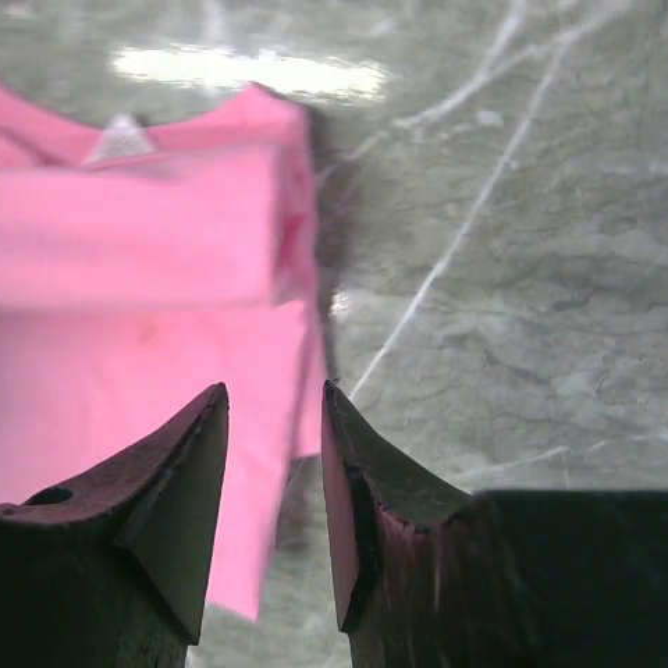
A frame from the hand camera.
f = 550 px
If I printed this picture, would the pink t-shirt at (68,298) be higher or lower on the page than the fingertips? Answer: Higher.
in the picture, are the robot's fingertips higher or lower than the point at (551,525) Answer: Higher.
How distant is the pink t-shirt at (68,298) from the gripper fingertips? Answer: 9.9 centimeters.
